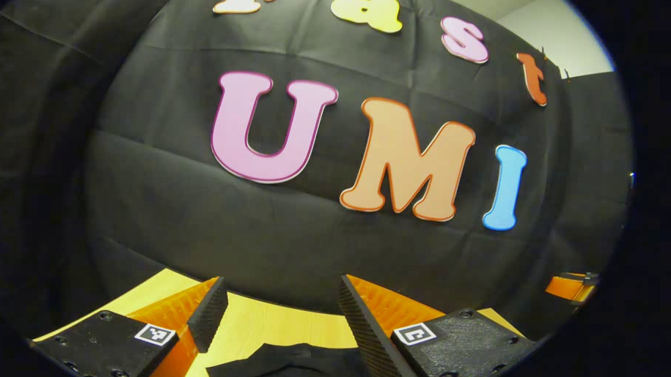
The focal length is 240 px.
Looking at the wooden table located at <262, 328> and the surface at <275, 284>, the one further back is the surface at <275, 284>.
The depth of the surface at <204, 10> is 0.460m.
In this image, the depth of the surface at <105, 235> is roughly 0.423m.
